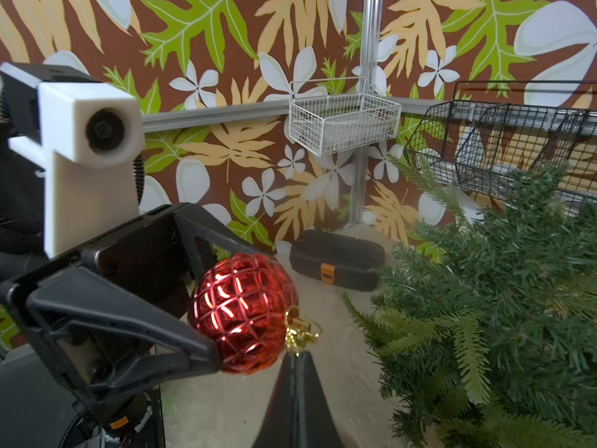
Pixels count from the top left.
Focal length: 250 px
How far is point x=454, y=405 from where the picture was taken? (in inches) That's 10.1 inches.
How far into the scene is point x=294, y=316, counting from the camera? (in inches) Roughly 4.9 inches from the viewpoint.
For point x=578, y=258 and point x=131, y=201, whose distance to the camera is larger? It's point x=578, y=258.
